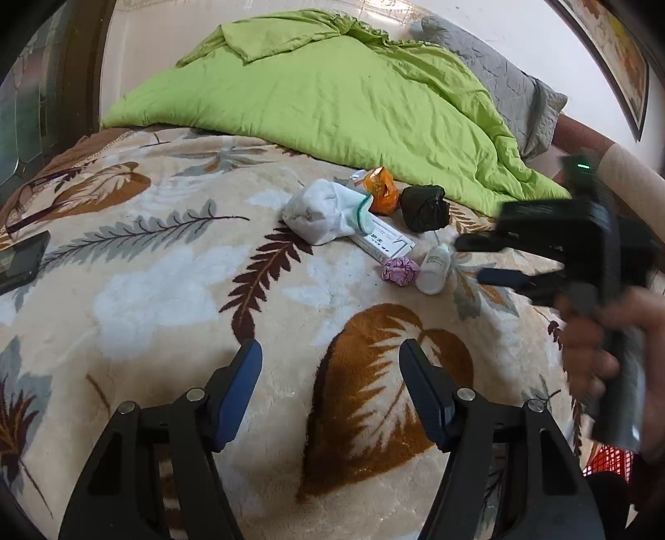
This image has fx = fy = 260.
Which is the far one, pixel (382, 435) or pixel (373, 118)? pixel (373, 118)
Find which of pixel (405, 430) and pixel (171, 131) lies farther from the camera. pixel (171, 131)
what is distance of pixel (321, 458) to the camera about 11 cm
What's the camera depth reading for pixel (187, 160)? about 31 cm
How far away from the viewer does pixel (405, 273) sit? about 23 cm
